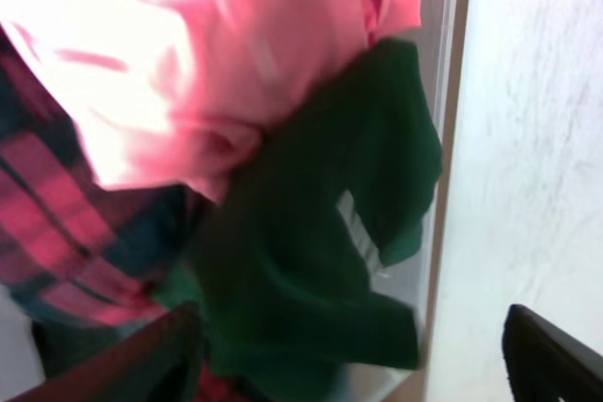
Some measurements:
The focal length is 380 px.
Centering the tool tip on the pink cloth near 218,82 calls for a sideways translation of 2.2 inches left.
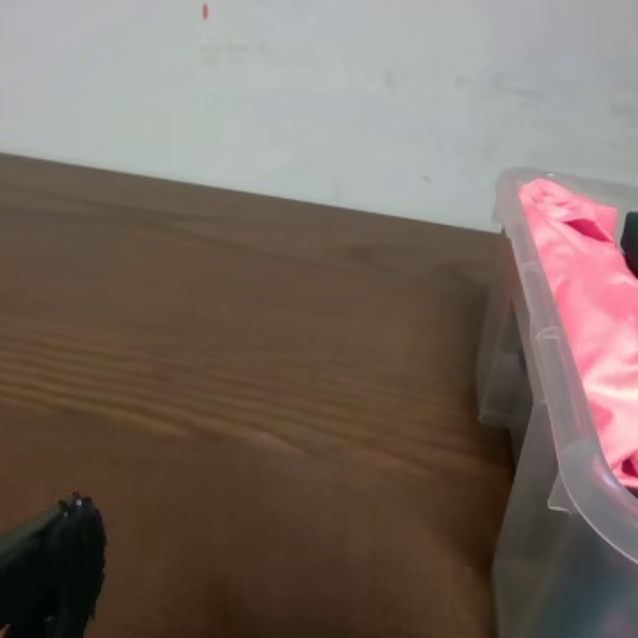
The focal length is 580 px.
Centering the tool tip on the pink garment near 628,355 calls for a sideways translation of 4.3 inches right.
